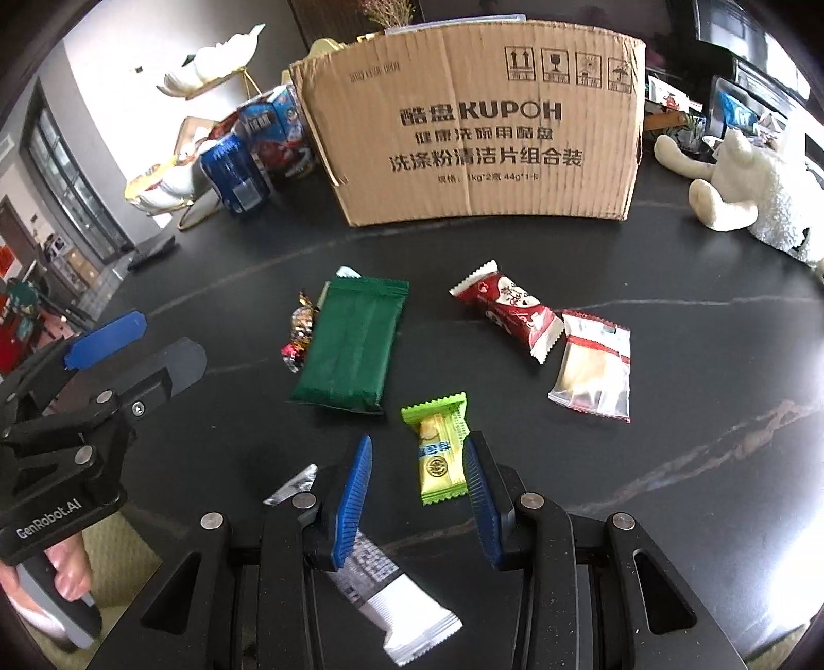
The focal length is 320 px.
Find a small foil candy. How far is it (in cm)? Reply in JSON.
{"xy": [504, 303], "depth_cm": 16.1}
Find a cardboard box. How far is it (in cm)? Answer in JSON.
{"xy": [467, 119], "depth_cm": 15.7}
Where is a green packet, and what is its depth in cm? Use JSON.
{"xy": [347, 356], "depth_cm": 17.0}
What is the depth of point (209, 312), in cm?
25.1
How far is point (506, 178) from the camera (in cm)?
19.1
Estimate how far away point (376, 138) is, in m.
0.176
